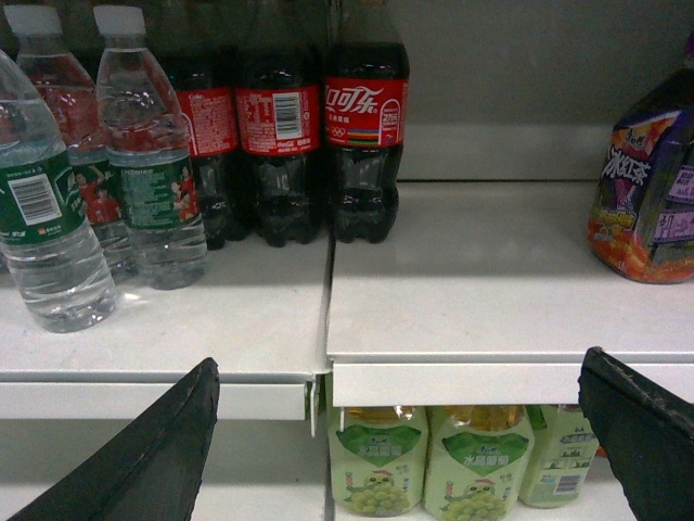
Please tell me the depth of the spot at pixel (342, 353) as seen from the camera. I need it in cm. Roughly 30.5 cm.
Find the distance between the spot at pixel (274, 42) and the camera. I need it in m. That's 0.373 m.
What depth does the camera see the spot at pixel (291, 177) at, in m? Maybe 0.421 m.
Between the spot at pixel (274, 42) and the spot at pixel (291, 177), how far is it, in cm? 11.7 cm or so.
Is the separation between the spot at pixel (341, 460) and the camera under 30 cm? nope
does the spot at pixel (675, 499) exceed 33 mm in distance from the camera yep
